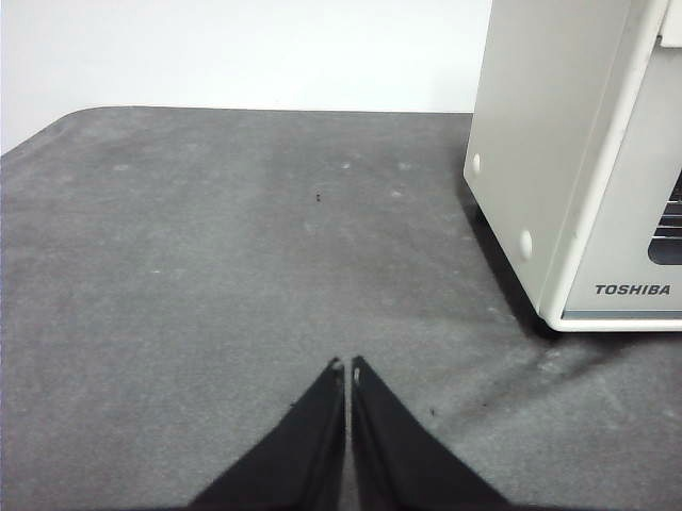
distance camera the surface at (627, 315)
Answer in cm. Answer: Roughly 27.1 centimetres from the viewpoint.
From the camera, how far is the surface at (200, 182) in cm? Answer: Roughly 48.3 centimetres.
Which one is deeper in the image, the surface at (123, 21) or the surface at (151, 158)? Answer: The surface at (123, 21), I'd say.
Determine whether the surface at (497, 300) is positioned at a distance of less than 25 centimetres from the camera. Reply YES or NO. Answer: NO.
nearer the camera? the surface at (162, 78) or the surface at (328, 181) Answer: The closer one is the surface at (328, 181).
